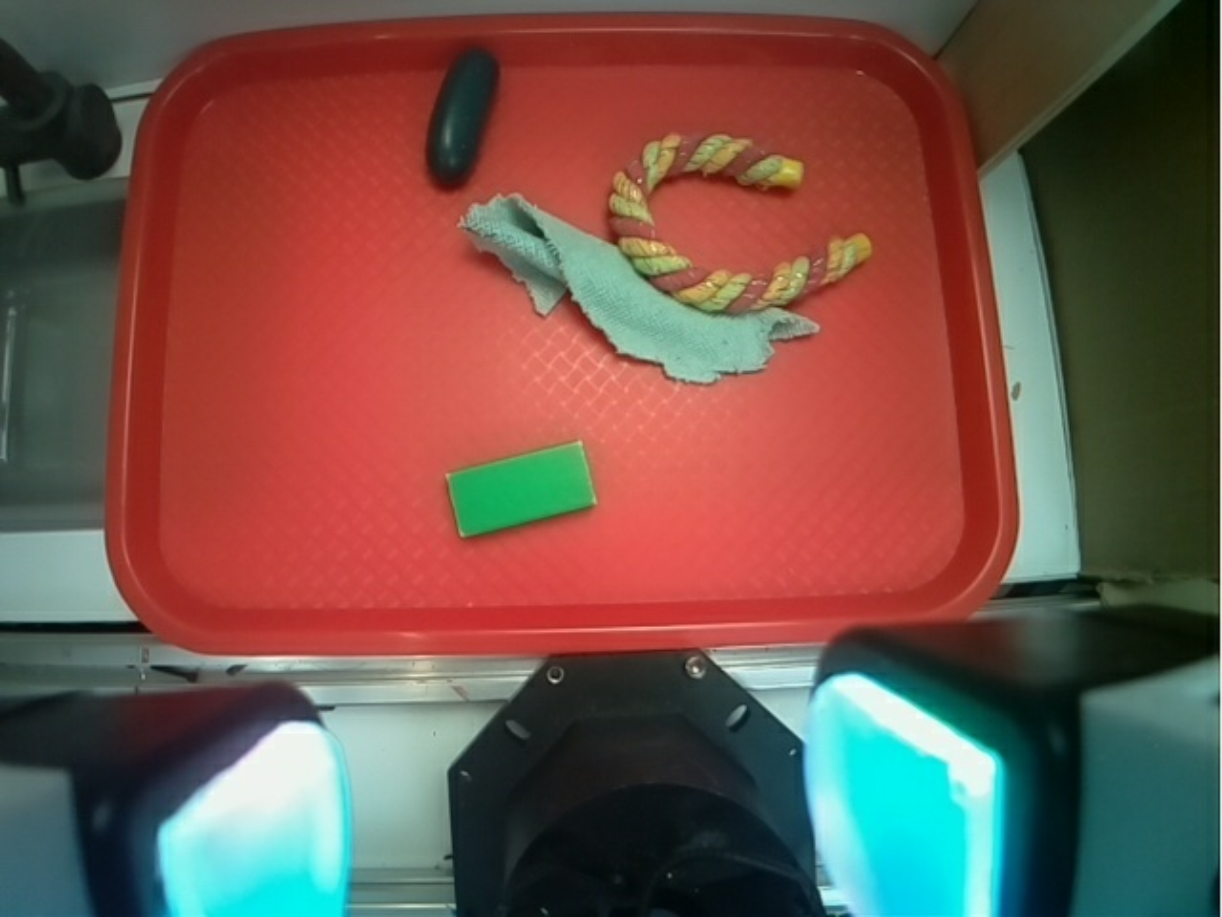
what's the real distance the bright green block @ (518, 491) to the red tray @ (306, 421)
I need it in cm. Around 9.9 cm
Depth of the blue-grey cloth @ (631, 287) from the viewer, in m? Around 0.263 m
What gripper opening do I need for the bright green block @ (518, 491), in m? Around 0.028 m
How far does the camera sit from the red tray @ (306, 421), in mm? Around 274 mm
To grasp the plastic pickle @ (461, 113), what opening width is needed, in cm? Around 2.4 cm
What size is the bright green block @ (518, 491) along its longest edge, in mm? Around 61 mm
